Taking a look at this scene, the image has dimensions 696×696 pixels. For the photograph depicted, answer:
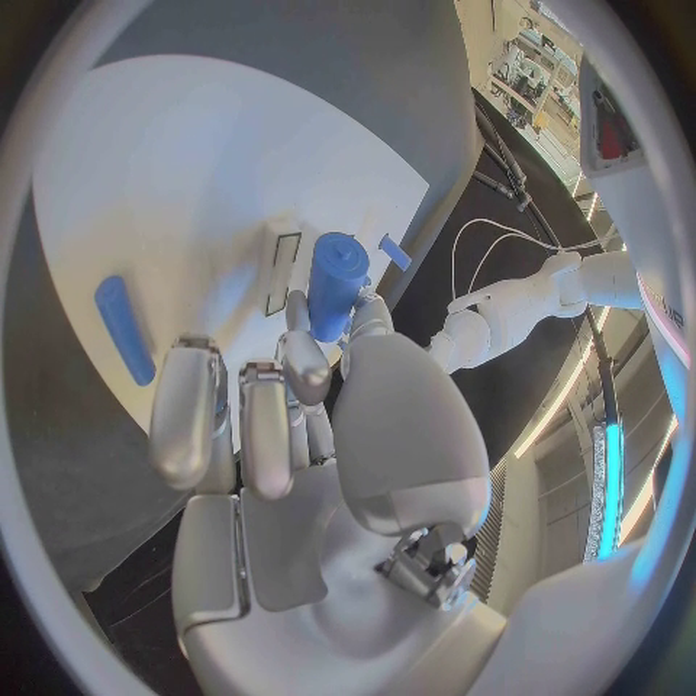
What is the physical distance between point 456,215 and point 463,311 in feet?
1.434

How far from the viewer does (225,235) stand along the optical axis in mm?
86

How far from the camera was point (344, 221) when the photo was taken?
6.33 inches

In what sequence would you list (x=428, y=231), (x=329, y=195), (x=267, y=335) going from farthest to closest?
(x=428, y=231), (x=267, y=335), (x=329, y=195)

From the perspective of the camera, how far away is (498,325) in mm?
287

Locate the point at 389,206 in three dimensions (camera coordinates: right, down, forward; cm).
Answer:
(5.7, -13.3, 20.4)

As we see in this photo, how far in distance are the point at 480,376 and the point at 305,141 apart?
1011 millimetres

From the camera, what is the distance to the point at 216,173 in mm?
63

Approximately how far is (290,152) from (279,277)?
0.064 m

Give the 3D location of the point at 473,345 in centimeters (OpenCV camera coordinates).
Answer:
(23.3, -0.2, 29.7)

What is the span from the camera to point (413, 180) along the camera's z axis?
0.682 feet

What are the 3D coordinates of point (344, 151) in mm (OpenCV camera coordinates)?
(3, -107, 109)

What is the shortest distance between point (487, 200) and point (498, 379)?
64.6 cm

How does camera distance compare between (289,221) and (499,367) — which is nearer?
(289,221)

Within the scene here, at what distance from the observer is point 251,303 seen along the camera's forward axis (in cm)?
13.5

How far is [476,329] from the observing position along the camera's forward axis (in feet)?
0.963

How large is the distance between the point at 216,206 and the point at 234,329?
7.9cm

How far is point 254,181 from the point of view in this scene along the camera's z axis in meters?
0.080

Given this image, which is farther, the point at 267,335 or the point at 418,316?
the point at 418,316

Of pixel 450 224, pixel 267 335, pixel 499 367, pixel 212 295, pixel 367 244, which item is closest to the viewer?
pixel 212 295

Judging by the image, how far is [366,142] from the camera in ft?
0.381

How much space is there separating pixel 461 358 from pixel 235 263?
0.350 meters
